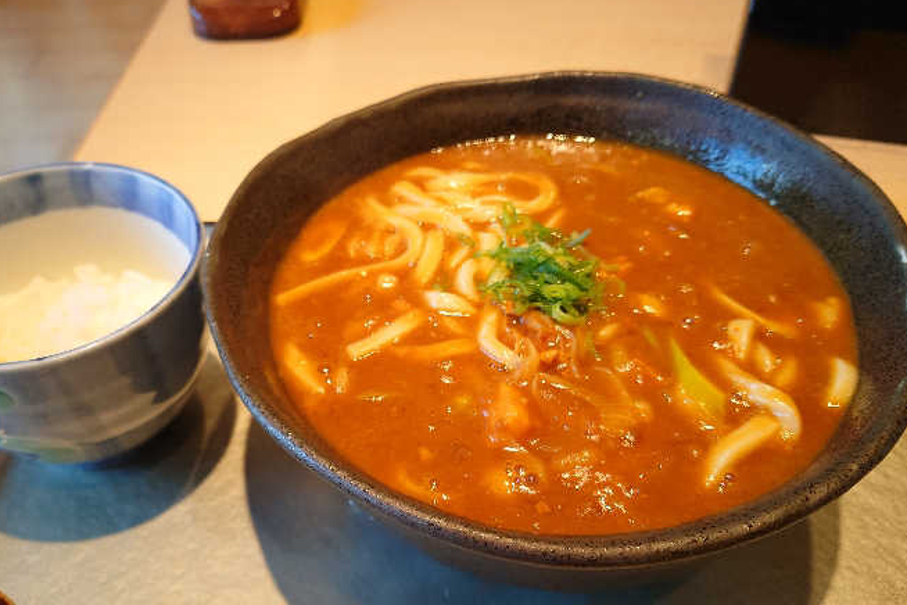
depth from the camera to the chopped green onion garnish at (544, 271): 304 mm.
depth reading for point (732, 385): 284 mm.
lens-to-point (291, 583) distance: 289 mm.
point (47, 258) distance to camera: 339 mm.
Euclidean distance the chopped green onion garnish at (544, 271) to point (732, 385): 64 mm.
